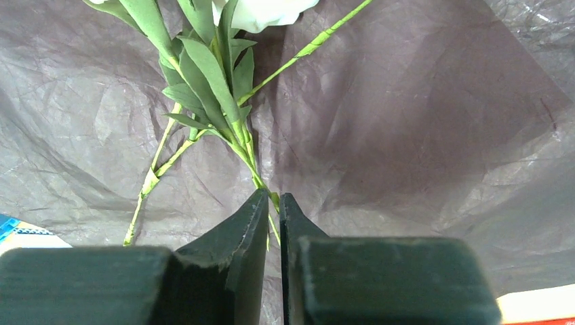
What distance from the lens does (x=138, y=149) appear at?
0.17 meters

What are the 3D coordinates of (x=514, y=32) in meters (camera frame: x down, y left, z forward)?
(-0.057, -0.102, 0.127)

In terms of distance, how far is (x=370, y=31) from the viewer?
135 mm

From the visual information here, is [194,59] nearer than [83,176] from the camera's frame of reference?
Yes

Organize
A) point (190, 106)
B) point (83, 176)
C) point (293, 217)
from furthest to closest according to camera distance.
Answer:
point (83, 176)
point (190, 106)
point (293, 217)

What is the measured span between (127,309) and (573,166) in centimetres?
20.2

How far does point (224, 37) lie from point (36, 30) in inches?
3.82

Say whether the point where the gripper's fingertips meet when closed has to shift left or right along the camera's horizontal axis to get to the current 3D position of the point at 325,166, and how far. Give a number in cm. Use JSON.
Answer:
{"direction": "right", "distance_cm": 3.0}

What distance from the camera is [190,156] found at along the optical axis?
0.575 feet

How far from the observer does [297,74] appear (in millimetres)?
147

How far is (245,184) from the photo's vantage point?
180 millimetres

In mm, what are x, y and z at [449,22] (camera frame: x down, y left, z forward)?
(-62, -74, 129)

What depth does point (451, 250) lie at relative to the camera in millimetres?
34

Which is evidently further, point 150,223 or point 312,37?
point 150,223

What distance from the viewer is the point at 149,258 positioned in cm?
3.4

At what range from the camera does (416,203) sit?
16.9 cm

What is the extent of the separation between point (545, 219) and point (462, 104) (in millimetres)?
87

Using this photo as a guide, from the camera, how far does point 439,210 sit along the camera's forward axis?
169mm

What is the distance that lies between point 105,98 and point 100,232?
10.4 centimetres

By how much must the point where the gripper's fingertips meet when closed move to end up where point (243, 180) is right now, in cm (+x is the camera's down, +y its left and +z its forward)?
(-0.6, 2.0, 3.0)

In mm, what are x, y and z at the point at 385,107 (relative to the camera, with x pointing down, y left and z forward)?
(-27, -52, 149)

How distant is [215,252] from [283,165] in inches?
4.05

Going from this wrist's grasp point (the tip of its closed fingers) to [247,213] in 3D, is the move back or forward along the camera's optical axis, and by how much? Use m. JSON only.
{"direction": "back", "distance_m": 0.042}

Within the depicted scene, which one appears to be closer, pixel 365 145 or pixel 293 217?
pixel 293 217

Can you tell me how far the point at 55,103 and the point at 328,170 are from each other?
14.9 centimetres

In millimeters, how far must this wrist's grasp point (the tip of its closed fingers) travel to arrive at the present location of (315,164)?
34

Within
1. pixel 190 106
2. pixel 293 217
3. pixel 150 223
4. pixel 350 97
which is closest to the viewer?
pixel 293 217
